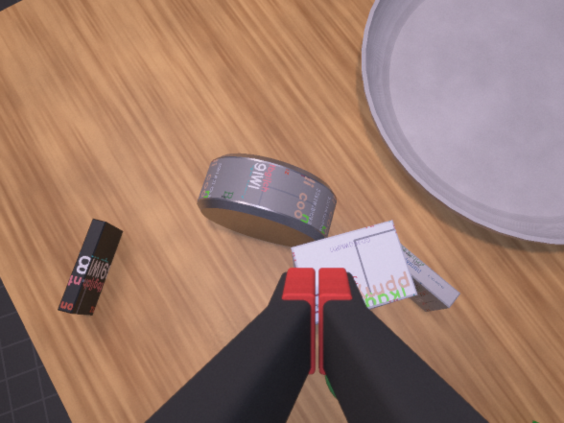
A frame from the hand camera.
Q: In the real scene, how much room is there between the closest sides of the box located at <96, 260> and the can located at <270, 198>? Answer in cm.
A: 6.3 centimeters.
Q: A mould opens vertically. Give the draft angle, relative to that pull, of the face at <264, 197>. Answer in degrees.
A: 86 deg.
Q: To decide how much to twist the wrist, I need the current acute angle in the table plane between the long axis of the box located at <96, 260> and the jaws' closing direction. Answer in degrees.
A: 76 deg.
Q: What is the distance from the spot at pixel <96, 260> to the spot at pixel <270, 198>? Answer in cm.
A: 13.4 centimeters.
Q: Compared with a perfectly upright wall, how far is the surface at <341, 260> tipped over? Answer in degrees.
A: 90 deg.
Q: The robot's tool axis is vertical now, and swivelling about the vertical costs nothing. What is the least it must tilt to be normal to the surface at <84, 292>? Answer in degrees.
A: 89 deg.
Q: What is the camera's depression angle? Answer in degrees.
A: 76 deg.
